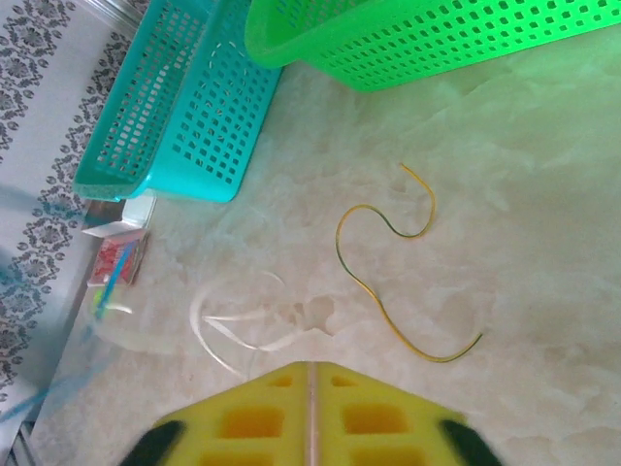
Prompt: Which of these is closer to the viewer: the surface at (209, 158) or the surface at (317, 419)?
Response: The surface at (317, 419)

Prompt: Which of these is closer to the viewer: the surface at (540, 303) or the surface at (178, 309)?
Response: The surface at (540, 303)

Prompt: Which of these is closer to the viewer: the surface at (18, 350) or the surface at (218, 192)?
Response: The surface at (218, 192)

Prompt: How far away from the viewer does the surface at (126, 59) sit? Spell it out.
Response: Fifty-one centimetres

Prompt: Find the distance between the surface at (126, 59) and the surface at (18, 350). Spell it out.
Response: Fifty centimetres

